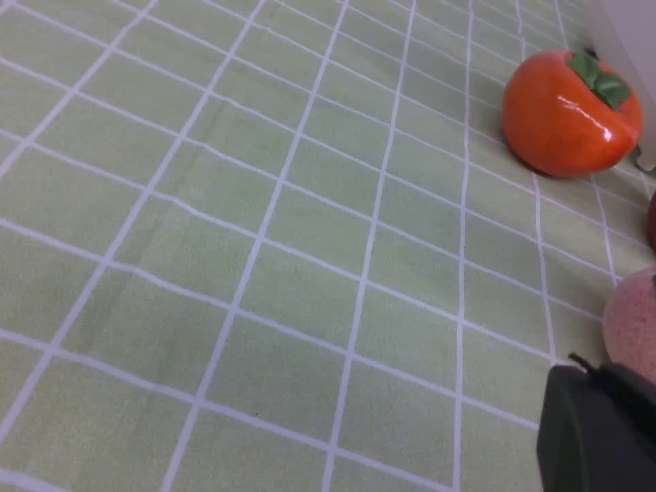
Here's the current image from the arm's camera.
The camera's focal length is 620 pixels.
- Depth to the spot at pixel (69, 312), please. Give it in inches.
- The spot at pixel (69, 312) sits about 8 in away.
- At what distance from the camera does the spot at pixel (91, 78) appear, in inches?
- Close to 10 in.
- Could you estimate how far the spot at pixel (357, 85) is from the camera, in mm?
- 351 mm or so.
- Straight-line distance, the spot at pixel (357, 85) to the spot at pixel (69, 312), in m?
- Around 0.22 m, point to point.
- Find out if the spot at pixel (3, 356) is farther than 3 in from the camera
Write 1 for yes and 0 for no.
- 1
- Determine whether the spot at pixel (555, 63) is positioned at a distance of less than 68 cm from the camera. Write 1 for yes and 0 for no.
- 1
